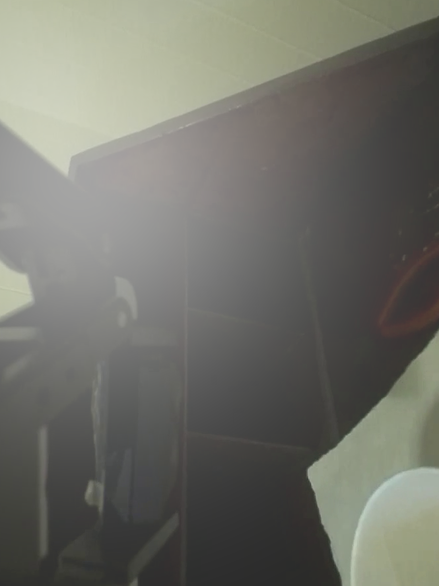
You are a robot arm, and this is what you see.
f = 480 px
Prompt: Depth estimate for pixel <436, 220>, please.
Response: It's about 0.360 m away.

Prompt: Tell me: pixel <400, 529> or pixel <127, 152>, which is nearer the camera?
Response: The closer one is pixel <400, 529>.

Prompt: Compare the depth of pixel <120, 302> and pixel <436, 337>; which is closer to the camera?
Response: Pixel <120, 302> is nearer.

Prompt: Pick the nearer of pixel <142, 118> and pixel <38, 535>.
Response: It's pixel <38, 535>.

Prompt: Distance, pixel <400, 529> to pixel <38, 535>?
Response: About 0.159 m.

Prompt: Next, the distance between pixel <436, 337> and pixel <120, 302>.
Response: They're about 0.262 m apart.

